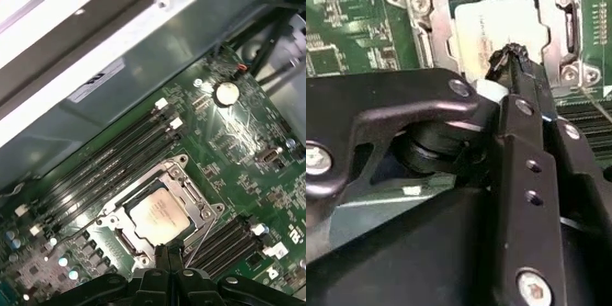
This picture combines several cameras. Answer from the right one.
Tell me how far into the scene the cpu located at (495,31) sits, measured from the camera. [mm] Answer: I'd estimate 207 mm.
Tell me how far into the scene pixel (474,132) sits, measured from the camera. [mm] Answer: I'd estimate 114 mm.
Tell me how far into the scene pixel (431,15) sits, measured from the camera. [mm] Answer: I'd estimate 207 mm.
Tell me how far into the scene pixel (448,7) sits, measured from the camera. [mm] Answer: I'd estimate 203 mm.
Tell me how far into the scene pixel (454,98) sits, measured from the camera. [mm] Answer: I'd estimate 112 mm.
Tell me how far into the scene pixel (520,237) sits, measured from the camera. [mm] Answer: I'd estimate 75 mm.
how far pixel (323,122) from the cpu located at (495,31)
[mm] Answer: About 142 mm.
